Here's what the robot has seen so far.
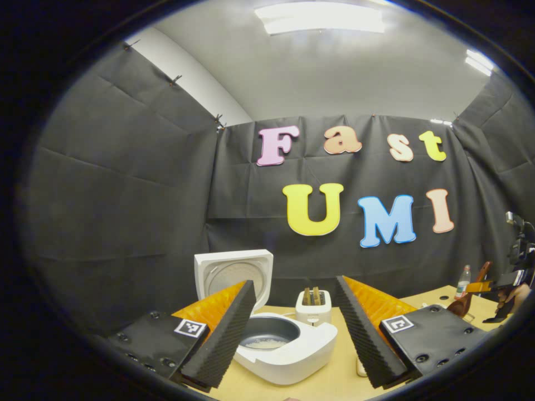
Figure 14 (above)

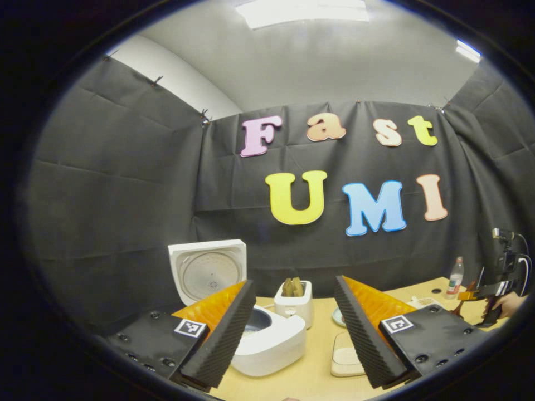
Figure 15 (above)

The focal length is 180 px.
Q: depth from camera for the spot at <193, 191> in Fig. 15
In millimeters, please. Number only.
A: 1305
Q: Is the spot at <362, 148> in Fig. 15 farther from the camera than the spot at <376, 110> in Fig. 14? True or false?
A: False
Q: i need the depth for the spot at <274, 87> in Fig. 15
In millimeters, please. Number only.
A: 2513
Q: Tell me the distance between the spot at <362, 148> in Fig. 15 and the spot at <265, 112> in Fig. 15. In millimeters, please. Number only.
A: 846
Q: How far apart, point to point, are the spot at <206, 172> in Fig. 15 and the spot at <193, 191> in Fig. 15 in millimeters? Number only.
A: 196
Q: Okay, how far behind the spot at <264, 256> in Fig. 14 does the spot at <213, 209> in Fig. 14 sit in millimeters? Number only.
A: 695
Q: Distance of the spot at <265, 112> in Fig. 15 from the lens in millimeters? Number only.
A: 1312
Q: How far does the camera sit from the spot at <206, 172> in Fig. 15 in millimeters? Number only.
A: 1332
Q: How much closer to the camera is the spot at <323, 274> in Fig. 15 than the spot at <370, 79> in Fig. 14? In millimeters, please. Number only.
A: 806
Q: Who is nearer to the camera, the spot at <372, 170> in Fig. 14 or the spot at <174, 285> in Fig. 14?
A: spot at <174, 285> in Fig. 14
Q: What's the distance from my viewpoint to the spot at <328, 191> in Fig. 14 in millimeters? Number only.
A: 1040
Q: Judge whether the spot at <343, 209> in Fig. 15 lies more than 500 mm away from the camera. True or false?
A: True
